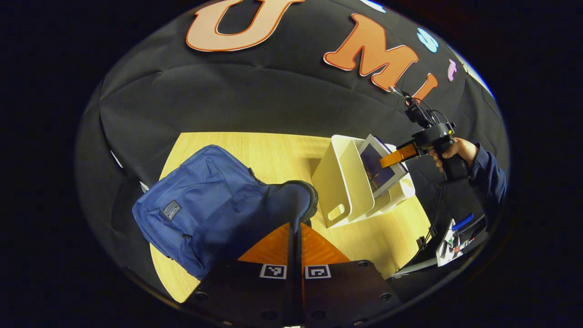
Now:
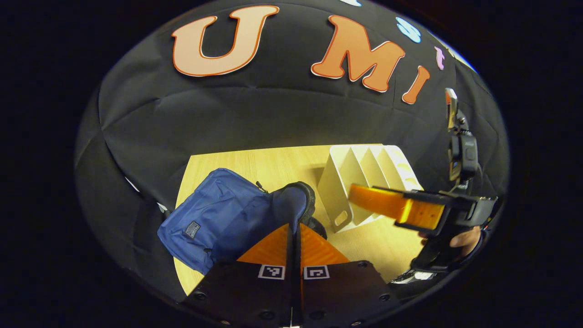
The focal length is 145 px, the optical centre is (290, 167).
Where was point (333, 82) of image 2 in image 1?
[342, 73]
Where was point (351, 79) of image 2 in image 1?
[361, 73]
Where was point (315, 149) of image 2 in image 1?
[313, 139]
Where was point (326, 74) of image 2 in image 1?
[337, 64]
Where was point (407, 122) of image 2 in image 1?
[407, 126]
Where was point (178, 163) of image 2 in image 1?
[167, 140]
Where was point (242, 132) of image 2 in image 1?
[239, 113]
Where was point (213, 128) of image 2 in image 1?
[210, 106]
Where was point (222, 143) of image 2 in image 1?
[217, 123]
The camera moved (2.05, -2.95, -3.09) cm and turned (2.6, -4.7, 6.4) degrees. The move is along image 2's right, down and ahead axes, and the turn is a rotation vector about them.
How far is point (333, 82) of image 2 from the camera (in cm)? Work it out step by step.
Match in image 1: (342, 73)
Lens distortion: too large to triangulate
Depth ≈ 40.8 cm
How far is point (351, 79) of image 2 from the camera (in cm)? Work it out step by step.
Match in image 1: (361, 73)
Lens distortion: too large to triangulate
Depth ≈ 39.6 cm
